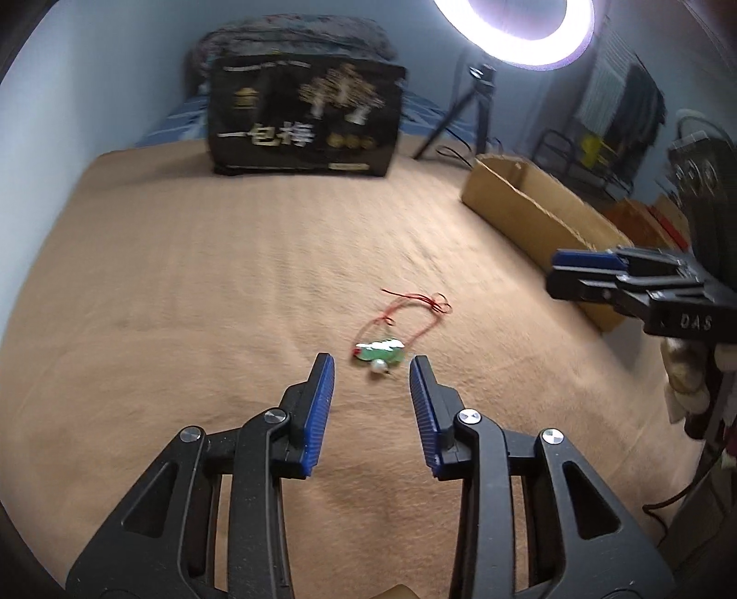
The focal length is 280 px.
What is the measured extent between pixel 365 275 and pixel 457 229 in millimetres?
135

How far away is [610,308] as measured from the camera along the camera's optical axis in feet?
0.711

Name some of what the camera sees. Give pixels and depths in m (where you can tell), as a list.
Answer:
- ring light (514,32)
- red cord (439,305)
- black bag (304,121): 0.285 m
- tan blanket (184,286): 0.181 m

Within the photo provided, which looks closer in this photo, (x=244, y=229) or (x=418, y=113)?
(x=244, y=229)

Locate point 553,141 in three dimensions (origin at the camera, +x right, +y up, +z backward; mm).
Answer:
(1411, 1149, -1623)

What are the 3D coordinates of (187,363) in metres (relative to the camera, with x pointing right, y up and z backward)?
(-0.112, -0.045, -0.145)

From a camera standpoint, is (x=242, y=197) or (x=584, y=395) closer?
(x=584, y=395)

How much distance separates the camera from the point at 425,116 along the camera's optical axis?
0.774 metres

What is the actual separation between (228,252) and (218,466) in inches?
7.43

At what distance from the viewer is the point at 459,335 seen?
0.200m

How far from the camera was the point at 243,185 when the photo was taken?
11.17 inches

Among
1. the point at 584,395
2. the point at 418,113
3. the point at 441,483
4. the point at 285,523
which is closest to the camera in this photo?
the point at 285,523

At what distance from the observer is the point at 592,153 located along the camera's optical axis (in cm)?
149.2

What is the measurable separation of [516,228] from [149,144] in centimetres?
66.5

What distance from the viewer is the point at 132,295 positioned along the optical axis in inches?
6.41

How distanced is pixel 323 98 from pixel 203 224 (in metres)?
0.194

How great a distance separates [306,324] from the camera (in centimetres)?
18.3

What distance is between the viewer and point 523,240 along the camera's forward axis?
290 mm
